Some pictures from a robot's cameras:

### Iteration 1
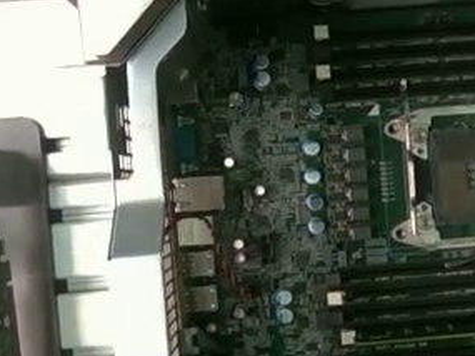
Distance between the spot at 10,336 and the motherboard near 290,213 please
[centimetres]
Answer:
16.0
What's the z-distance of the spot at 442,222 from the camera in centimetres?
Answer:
33.9
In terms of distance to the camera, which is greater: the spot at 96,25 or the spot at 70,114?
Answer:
spot at 70,114
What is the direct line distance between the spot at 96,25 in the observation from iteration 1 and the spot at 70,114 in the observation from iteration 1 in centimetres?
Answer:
17.5
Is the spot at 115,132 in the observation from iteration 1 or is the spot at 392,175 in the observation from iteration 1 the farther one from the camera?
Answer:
spot at 392,175 in the observation from iteration 1

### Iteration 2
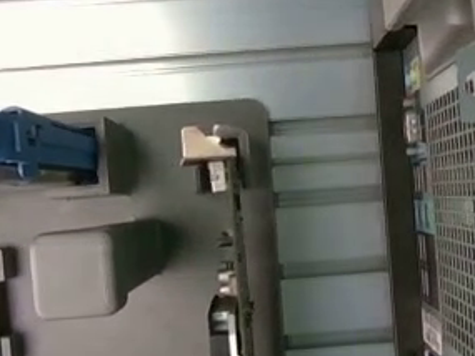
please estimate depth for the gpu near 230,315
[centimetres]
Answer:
28.4
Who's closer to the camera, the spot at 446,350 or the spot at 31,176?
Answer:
spot at 31,176
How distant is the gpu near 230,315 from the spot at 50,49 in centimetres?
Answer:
18.6
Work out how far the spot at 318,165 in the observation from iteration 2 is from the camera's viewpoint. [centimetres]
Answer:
36.1
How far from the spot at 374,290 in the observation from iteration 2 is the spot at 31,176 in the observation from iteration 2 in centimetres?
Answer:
19.9
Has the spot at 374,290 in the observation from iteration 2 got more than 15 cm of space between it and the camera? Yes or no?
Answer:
Yes
